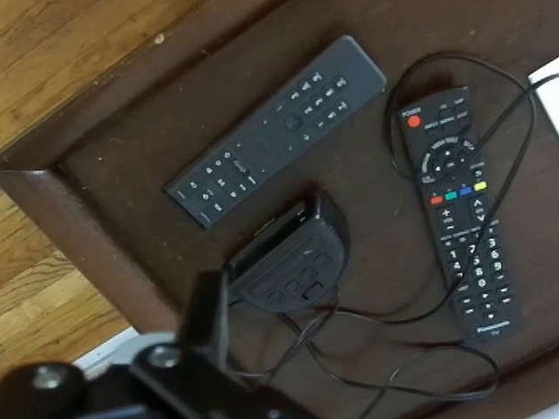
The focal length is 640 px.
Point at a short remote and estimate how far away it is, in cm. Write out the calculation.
Location: (339, 81)
Opposite edges: (182, 207), (368, 58)
Size in pixels = √((368 − 182)² + (207 − 58)²) = 238 px
True size ≈ 17.0 cm
Depth = focal length × true size ÷ size in pixels = 640 × 17.0 ÷ 238 = 45.7 cm
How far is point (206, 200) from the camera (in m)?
0.471
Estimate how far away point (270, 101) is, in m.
0.435
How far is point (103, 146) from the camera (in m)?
0.471
